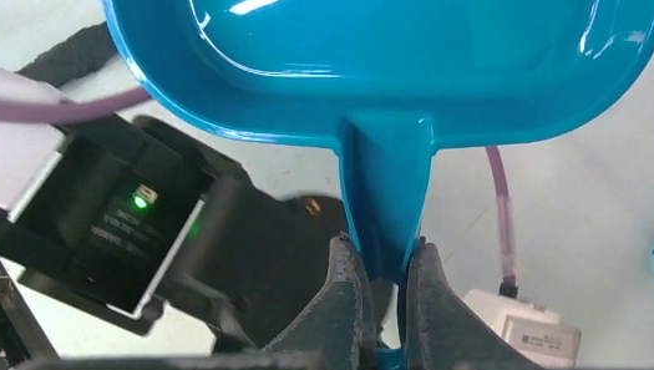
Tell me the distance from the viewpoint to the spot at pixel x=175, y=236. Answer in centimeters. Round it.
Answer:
24 cm
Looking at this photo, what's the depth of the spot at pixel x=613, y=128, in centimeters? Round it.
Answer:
47 cm
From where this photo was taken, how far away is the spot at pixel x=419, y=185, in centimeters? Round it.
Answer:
12 cm
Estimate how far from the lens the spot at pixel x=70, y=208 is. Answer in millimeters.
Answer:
215 mm
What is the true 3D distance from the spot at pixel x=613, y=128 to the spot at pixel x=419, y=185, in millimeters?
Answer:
428 mm
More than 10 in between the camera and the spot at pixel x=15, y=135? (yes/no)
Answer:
No
